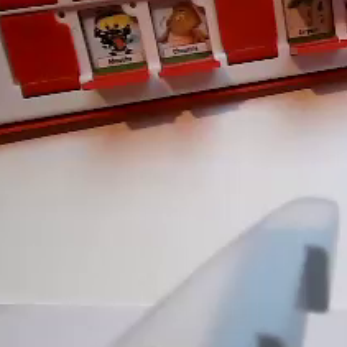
I want the one farther from the camera, point (163, 105) or point (216, 300).
=> Point (163, 105)
What distance is point (125, 315) from the camera at? No need to be exact.
=> 25 cm
Distance from point (13, 290) to point (109, 323)? No need to be exact.
=> 4 cm
